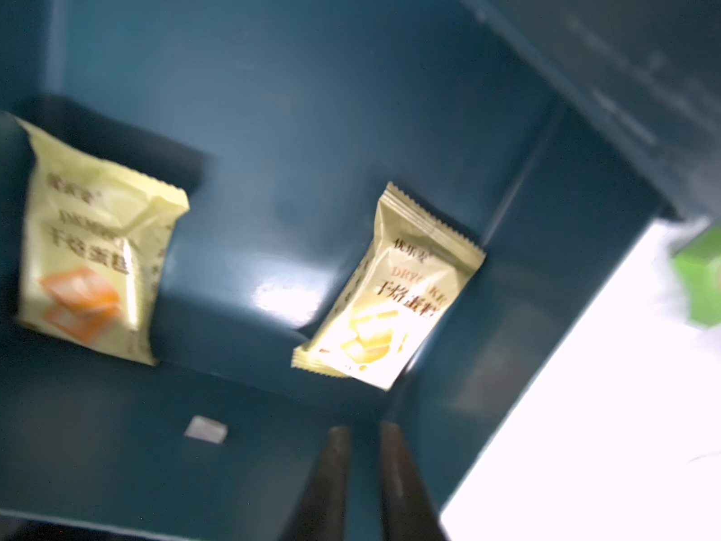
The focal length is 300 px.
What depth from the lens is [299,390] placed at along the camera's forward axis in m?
0.162

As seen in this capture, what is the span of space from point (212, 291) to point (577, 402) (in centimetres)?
22.0

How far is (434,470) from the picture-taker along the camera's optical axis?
132 mm

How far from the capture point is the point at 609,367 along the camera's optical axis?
181mm

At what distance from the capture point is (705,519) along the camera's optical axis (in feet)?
0.791

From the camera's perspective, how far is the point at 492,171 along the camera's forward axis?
0.445ft

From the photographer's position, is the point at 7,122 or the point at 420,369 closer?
the point at 7,122

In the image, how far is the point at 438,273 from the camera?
0.135 meters

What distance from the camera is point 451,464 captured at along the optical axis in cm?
12.5

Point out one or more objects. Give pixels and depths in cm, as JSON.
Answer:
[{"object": "corner packet", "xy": [389, 291], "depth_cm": 13.4}]

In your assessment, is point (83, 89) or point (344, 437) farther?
point (83, 89)

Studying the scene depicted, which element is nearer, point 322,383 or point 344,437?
point 344,437

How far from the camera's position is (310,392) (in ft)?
0.534

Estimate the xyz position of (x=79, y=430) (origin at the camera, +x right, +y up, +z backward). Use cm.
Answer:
(-10.6, -5.6, -11.6)

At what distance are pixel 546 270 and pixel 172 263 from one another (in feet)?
0.504

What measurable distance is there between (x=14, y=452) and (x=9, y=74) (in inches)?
4.60

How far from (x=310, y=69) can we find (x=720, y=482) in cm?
38.8

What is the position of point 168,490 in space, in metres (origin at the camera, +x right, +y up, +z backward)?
(-0.071, -0.076, -0.113)
